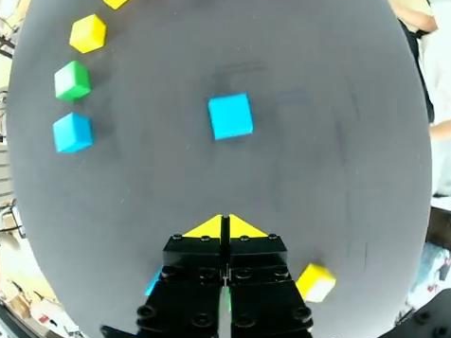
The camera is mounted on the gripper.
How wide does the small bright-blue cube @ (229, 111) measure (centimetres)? 3.1cm
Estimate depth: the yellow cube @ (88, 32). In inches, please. 5.7in
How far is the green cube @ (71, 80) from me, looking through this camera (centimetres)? 14.2cm
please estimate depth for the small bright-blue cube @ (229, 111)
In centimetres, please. 15.4cm
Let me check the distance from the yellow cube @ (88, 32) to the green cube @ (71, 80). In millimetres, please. 54mm
